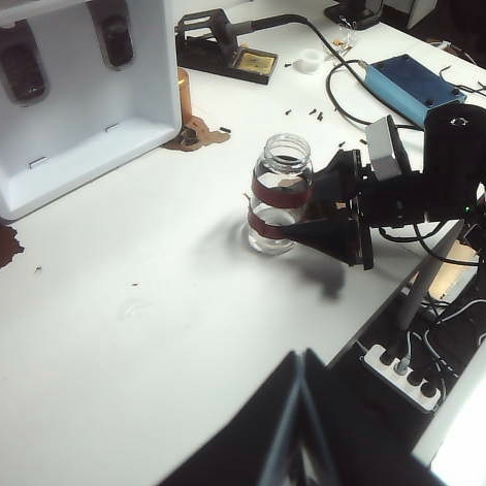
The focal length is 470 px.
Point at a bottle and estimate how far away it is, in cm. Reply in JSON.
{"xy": [282, 183], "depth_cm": 44.9}
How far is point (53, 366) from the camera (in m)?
0.433
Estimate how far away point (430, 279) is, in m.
0.928
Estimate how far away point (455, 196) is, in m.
0.433
